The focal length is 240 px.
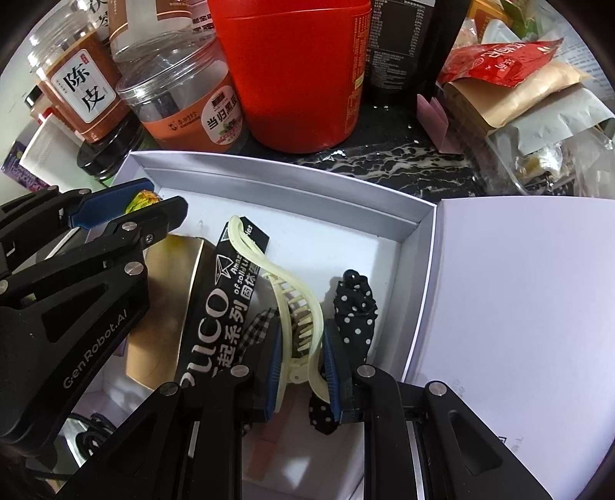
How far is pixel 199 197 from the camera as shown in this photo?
0.584ft

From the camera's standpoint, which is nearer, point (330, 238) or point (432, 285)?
point (432, 285)

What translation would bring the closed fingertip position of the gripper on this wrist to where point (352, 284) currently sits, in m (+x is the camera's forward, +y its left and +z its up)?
(0.005, -0.028, 0.024)

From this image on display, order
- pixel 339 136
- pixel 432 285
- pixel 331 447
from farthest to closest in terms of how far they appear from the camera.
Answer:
pixel 339 136 > pixel 331 447 > pixel 432 285

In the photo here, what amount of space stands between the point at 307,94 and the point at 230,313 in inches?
5.62

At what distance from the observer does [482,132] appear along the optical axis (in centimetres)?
12.5

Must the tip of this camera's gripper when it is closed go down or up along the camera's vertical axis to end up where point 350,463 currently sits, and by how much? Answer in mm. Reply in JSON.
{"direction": "down", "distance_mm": 79}

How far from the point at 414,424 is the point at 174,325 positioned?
12.6 centimetres

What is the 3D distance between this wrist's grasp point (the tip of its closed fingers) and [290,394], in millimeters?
50

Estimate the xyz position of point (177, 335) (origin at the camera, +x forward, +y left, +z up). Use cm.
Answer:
(11.6, 7.1, -4.1)

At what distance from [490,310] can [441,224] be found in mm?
49

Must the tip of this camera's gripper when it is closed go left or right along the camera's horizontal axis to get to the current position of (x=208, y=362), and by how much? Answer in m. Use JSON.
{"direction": "left", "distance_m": 0.051}

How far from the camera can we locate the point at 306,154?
0.188 m

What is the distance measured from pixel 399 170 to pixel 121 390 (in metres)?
0.316

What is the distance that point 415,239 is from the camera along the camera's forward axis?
12.9 centimetres

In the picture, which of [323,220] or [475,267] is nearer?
[475,267]

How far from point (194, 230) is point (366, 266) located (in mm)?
133

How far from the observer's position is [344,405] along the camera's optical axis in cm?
6.4

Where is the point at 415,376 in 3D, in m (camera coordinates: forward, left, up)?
(0.084, -0.048, -0.048)

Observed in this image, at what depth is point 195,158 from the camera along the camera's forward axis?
0.429ft

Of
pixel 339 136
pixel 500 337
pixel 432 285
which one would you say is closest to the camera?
pixel 500 337

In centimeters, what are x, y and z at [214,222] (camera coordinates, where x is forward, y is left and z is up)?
(17.3, 6.8, 3.1)

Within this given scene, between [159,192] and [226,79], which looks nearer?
[226,79]

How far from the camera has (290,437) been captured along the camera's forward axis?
131mm

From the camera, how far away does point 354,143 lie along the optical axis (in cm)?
18.8

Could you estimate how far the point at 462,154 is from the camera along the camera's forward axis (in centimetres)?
17.9

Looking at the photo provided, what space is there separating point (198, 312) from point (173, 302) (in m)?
0.018
